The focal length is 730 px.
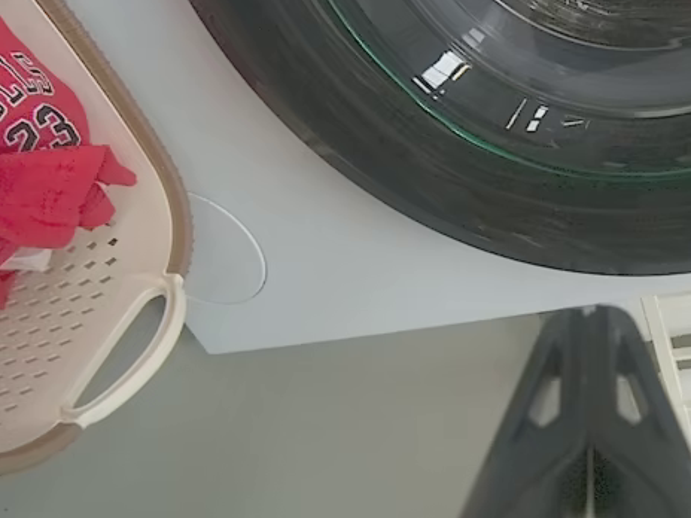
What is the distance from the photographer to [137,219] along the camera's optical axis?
1.652 feet

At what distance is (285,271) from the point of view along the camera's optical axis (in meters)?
0.553

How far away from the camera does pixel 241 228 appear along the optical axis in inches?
21.63

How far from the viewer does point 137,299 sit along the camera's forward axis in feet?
1.627

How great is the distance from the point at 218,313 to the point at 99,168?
0.166 m

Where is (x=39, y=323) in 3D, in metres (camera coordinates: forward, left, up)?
(0.514, 0.178, -0.040)

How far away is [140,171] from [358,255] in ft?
0.455

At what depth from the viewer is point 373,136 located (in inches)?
17.46

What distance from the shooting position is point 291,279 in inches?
21.78

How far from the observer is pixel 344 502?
844mm

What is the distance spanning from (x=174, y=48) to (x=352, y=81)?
0.129 metres

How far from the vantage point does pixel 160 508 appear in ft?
2.081

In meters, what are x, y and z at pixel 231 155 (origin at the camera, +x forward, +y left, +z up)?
(0.523, 0.070, 0.068)

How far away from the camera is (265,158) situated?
0.512 meters

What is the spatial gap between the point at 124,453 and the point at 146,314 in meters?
0.145

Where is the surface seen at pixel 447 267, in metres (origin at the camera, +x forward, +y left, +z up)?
(0.495, -0.068, -0.006)

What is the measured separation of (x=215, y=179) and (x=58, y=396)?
0.536 ft
